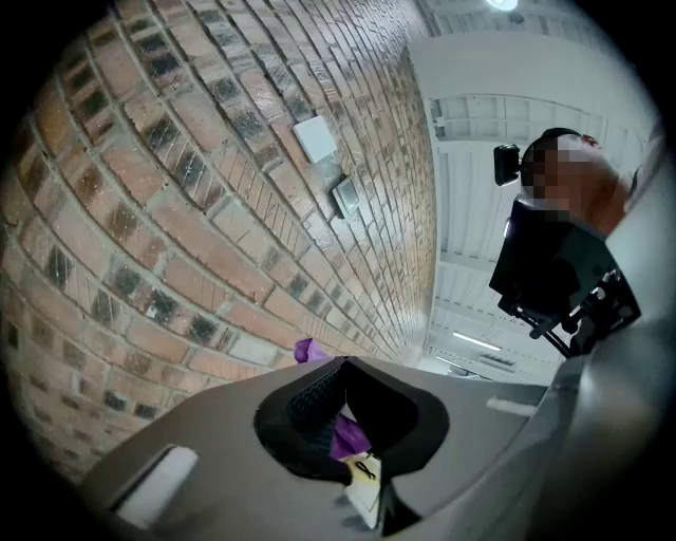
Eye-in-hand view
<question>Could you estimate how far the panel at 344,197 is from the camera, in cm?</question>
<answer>Approx. 39.1 cm</answer>
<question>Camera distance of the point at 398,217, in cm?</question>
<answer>Approx. 68.2 cm</answer>
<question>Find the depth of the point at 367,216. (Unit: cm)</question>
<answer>Approx. 50.3 cm</answer>
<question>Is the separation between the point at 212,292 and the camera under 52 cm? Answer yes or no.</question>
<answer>Yes</answer>
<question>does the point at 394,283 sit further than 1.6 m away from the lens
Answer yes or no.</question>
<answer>No</answer>
